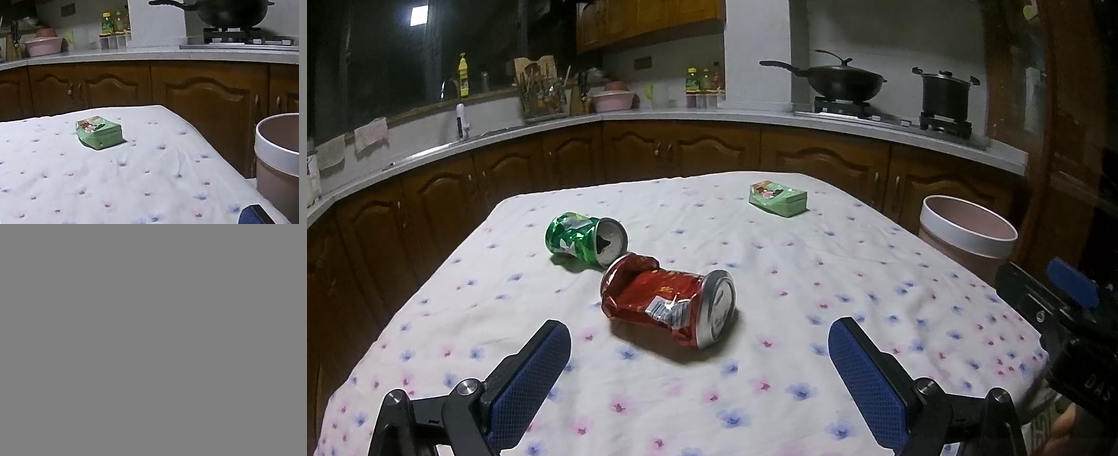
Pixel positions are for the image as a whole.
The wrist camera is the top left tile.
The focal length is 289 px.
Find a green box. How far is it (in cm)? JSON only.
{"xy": [100, 132], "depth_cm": 47.0}
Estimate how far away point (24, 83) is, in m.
1.700
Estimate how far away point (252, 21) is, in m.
1.044
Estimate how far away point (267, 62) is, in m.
0.788
